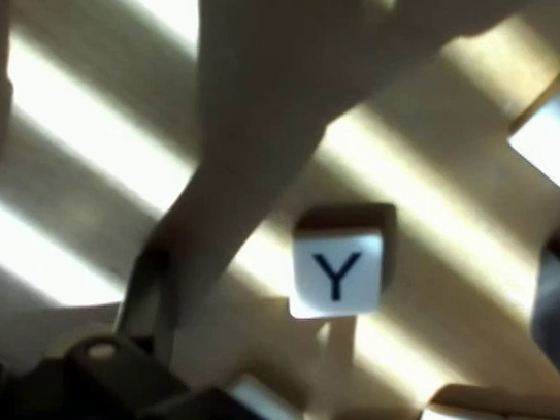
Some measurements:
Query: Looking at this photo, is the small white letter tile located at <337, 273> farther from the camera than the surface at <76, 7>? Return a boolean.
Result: true
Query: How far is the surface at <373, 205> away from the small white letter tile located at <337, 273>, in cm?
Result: The surface at <373, 205> and the small white letter tile located at <337, 273> are 1.6 cm apart.
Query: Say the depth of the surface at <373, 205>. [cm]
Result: The z-distance from the camera to the surface at <373, 205> is 15.7 cm.
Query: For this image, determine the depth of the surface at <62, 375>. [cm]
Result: Seen from the camera, the surface at <62, 375> lies at a depth of 11.6 cm.
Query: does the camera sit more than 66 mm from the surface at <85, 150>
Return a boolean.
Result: true
